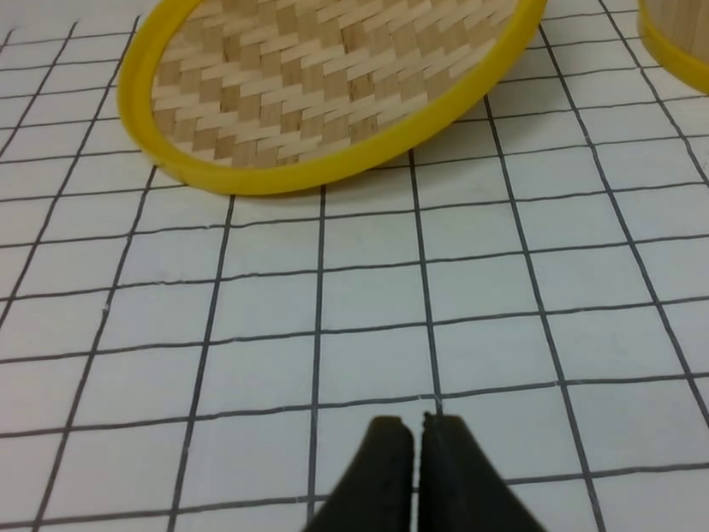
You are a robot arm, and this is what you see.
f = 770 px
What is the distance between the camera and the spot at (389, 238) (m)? 0.364 m
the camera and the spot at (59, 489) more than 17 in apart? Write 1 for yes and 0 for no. 0
